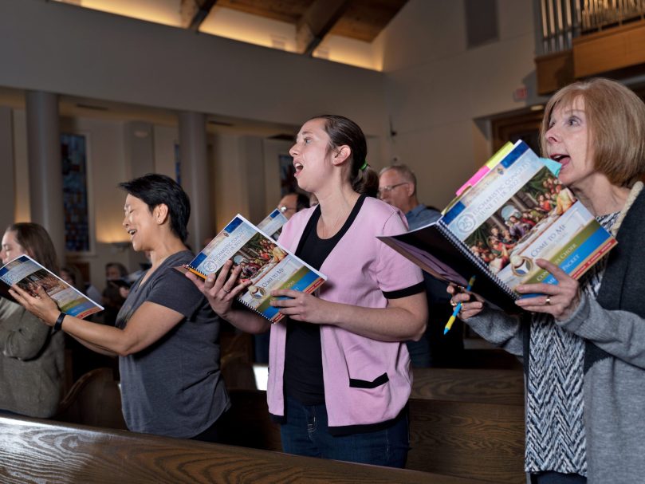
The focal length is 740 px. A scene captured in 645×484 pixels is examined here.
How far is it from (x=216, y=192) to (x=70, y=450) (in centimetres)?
1103

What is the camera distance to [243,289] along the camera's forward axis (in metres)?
2.09

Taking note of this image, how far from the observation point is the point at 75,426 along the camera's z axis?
2.30 meters

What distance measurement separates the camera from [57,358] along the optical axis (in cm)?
324

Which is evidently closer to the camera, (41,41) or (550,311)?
(550,311)

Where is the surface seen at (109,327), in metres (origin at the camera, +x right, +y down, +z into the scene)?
(-0.68, 0.27, 2.36)

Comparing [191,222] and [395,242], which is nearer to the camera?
[395,242]

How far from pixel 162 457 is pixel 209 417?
1.09ft

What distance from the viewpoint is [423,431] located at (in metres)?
2.79

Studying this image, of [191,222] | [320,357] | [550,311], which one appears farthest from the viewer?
[191,222]

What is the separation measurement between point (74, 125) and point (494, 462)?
10.2 metres

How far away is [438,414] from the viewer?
109 inches

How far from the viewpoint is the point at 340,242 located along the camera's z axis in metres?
2.03

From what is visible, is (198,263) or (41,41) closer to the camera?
(198,263)

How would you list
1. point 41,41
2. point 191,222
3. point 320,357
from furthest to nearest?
point 191,222 > point 41,41 > point 320,357

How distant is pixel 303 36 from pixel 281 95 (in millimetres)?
1192

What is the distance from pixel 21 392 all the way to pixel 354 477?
6.64ft

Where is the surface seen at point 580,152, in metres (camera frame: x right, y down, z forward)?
(0.55, -0.19, 1.58)

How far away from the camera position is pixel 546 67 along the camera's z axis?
10.6 m

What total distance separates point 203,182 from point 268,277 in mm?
9252

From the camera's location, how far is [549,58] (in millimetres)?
10516

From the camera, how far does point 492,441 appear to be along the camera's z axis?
8.68ft

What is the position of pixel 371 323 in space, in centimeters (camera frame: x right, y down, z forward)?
(13, 21, 192)
